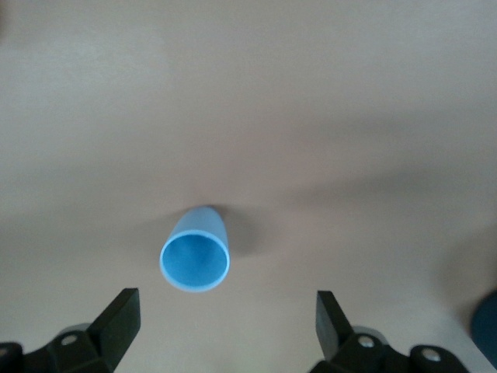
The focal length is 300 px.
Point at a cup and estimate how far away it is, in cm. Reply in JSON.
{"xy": [194, 260], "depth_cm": 40.0}
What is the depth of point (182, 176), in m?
0.419
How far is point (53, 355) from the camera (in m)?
0.098
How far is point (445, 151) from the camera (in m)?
0.408
